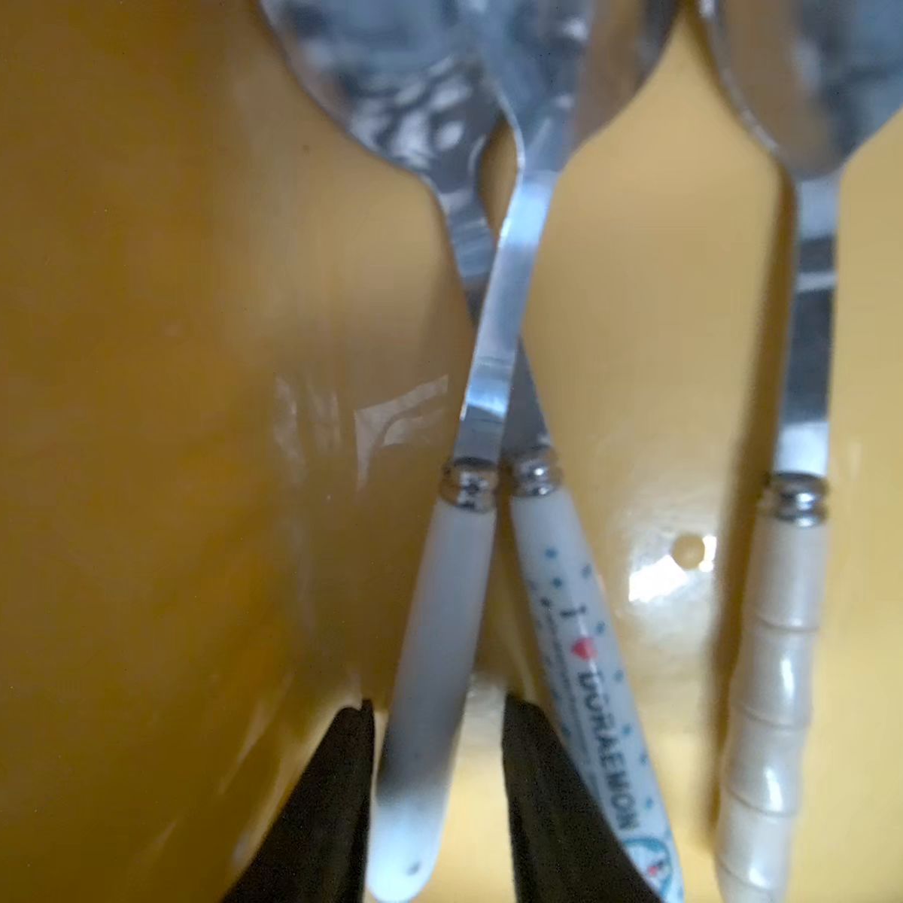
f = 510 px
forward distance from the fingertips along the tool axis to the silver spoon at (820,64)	0.017 m
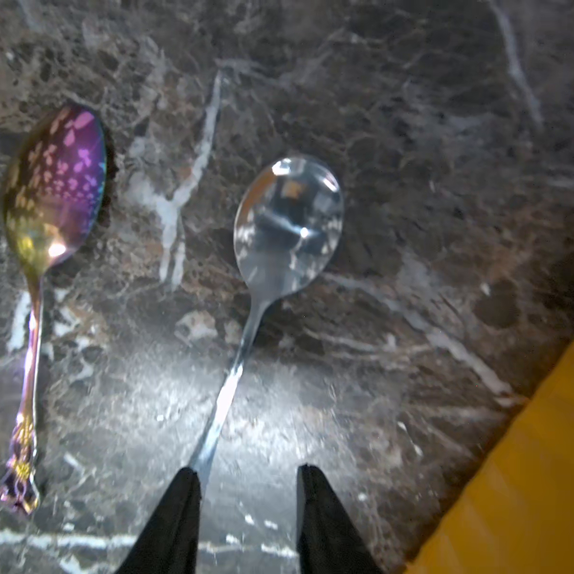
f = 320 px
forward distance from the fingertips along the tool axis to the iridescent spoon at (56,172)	0.049 m
